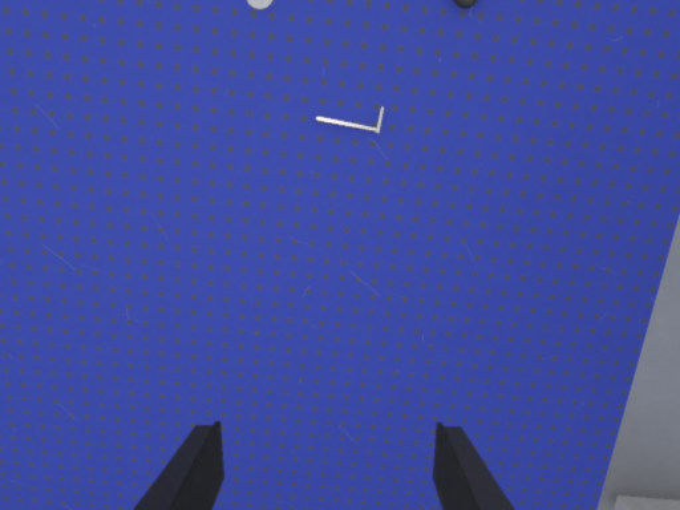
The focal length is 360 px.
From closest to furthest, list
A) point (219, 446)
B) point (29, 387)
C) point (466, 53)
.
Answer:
point (219, 446) < point (466, 53) < point (29, 387)

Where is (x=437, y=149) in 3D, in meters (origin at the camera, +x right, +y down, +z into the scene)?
(0.088, -0.095, 0.323)

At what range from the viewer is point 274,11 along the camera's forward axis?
0.30m

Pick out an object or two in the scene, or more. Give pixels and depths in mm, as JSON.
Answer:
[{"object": "hex key", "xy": [355, 125], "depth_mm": 315}]

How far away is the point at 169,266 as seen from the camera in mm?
345

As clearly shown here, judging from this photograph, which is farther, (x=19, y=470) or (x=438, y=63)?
(x=19, y=470)

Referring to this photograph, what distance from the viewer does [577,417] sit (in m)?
0.38

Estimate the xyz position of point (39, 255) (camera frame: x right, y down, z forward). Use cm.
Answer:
(-28.8, 0.1, 34.3)

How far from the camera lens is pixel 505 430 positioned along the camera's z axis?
380 mm

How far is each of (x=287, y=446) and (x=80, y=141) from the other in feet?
1.18

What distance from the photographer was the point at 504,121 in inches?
12.51

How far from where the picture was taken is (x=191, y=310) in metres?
0.35

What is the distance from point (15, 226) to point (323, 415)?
0.35 metres

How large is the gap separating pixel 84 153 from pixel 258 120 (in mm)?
161

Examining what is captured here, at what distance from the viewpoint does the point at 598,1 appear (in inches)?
11.76

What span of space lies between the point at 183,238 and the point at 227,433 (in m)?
0.21

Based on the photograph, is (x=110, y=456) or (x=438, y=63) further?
(x=110, y=456)

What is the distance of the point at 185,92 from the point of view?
31.3 cm
